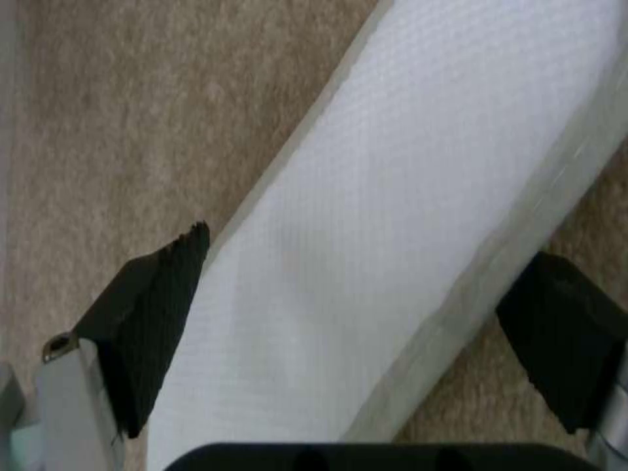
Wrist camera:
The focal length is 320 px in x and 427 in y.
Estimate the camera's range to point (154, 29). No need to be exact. 8in.
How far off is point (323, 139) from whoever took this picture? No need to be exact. 6in.
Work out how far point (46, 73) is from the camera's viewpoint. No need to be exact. 11in.
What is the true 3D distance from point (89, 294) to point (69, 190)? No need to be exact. 3in.
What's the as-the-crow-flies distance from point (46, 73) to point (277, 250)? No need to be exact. 11in.
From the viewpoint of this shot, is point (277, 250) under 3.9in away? No.
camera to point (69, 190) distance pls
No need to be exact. 10in.
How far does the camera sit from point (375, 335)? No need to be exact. 5in.
